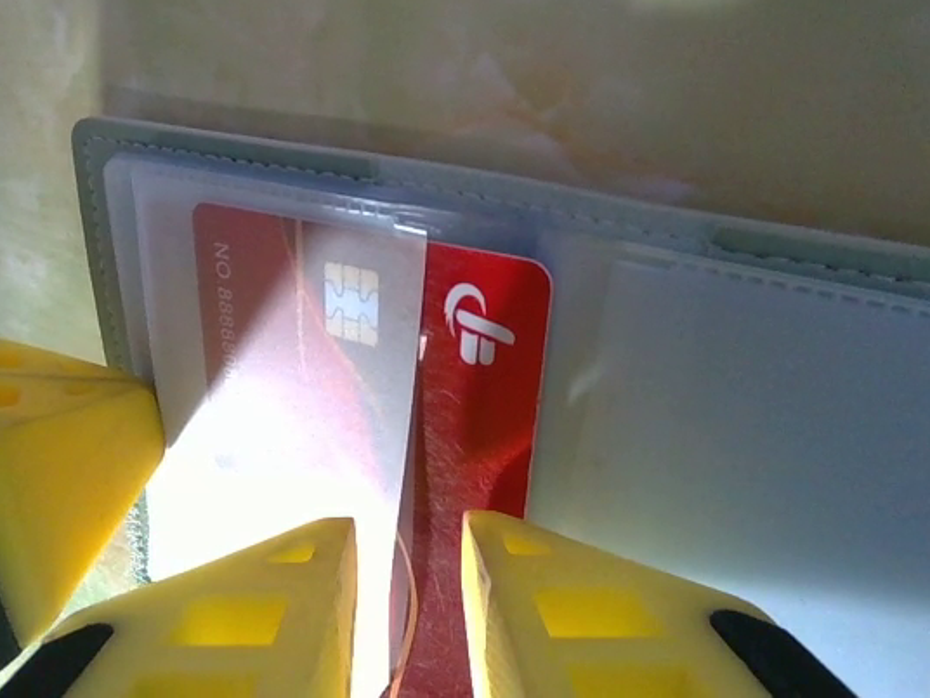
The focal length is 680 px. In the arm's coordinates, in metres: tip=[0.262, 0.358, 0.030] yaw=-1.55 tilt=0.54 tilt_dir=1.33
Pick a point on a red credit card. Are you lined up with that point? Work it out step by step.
Red credit card: pixel (483, 368)
Going straight down, the gripper lands at: (430, 522)
Error right in the image: about 0.009 m
Error up in the image: about 0.026 m
Image right, in the arm's axes = (cos(yaw), sin(yaw)) = (cos(-1.55), sin(-1.55)) = (0.021, -1.000)
Image up, in the arm's axes = (-sin(yaw), cos(yaw)) = (1.000, 0.021)
Move = error right * image right + error up * image up = 0.009 * (0.021, -1.000) + 0.026 * (1.000, 0.021) = (0.026, -0.008) m
Goal = tip + move = (0.262, 0.358) + (0.026, -0.008) = (0.288, 0.350) m
Distance to move = sqrt(0.026^2 + (-0.008)^2) = 0.027 m
Lined up (within 0.02 m)? 0.027 >= 0.02, so no
